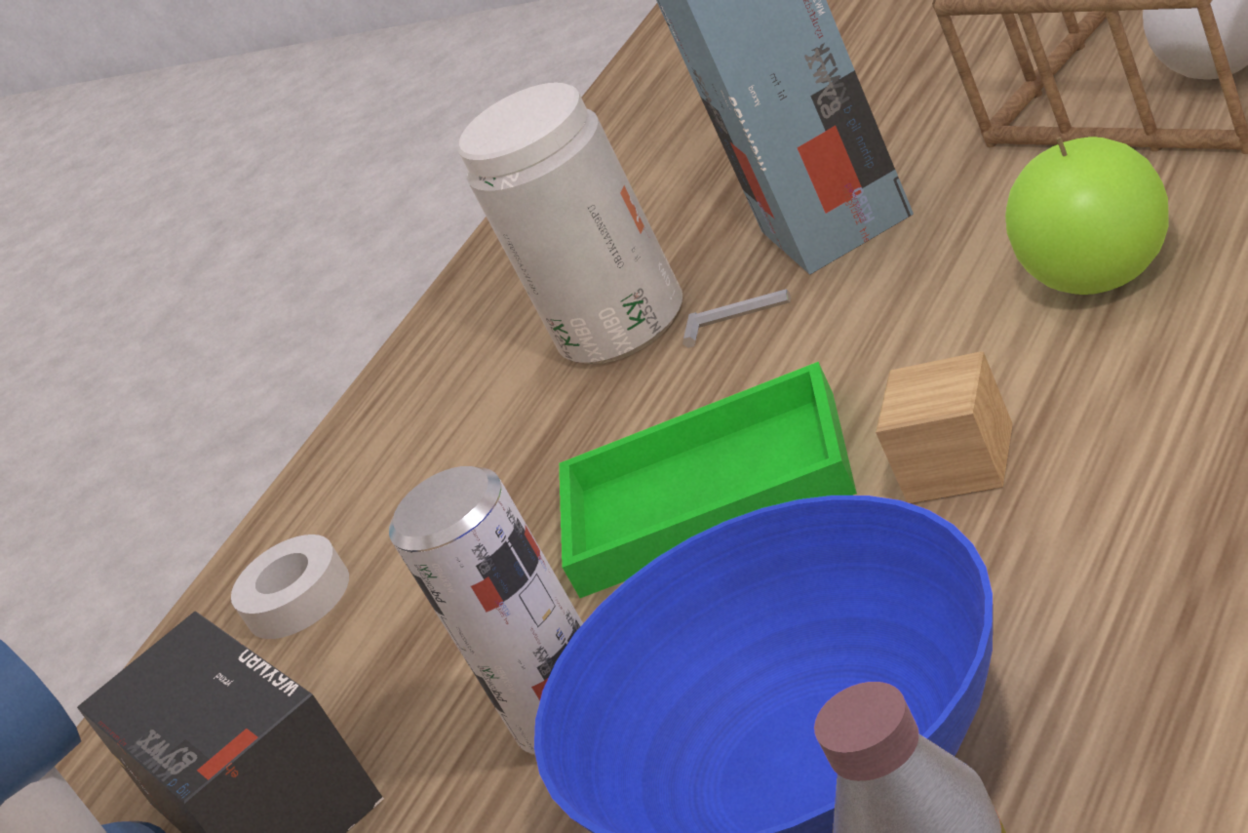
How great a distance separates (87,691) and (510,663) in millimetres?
2047

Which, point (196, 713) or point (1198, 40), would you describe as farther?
point (1198, 40)

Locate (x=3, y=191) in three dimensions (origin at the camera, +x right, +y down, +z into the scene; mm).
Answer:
(-1358, -492, 4642)

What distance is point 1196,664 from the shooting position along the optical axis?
83.3cm

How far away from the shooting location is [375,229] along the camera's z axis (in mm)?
3642

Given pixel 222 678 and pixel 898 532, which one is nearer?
pixel 898 532

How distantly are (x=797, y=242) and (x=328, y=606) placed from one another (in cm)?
32.7

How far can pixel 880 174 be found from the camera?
1183 mm

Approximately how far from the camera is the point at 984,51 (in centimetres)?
132.5

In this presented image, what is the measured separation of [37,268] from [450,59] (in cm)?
91.3

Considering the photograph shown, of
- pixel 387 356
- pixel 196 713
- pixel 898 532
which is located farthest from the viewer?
pixel 387 356

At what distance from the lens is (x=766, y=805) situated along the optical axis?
0.865 meters

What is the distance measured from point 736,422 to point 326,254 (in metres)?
2.634

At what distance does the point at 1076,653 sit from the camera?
0.866m

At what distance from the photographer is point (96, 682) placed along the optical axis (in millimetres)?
2843

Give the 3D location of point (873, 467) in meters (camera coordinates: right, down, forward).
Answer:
(0.120, 0.025, 1.026)

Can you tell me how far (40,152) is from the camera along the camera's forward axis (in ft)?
15.587
